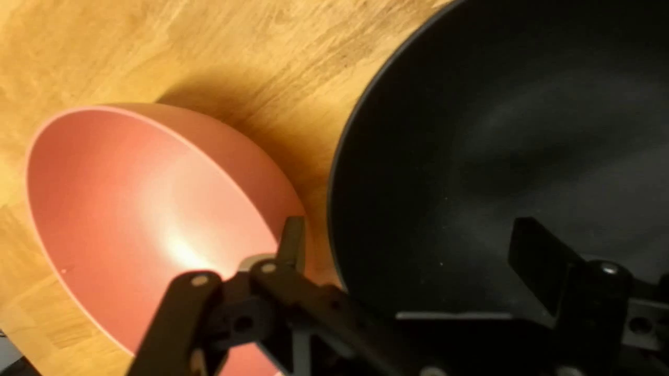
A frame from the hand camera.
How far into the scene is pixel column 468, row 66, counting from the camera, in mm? 149 millimetres
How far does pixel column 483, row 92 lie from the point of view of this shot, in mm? 164 millimetres
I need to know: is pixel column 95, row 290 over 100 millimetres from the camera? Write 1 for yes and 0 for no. 1
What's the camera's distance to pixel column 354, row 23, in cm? 17.8 centimetres
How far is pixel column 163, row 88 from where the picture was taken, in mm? 233 millimetres
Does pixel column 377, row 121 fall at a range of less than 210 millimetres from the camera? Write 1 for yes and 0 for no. 1
